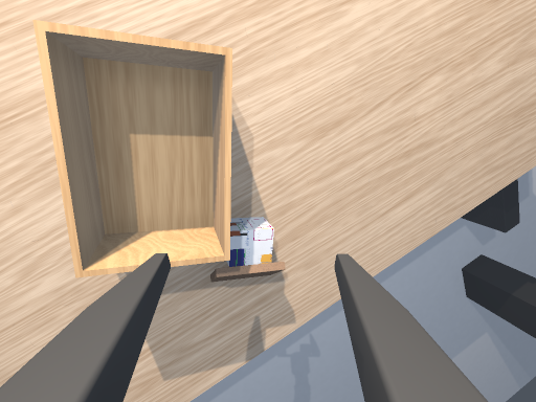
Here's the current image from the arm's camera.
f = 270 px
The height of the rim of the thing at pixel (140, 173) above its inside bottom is 4 inches.
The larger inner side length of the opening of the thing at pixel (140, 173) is 9 inches.
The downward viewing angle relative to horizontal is 65°.
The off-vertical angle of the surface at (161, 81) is 90°.
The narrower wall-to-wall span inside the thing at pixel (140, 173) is 6 inches.
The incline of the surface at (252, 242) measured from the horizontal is 0°.
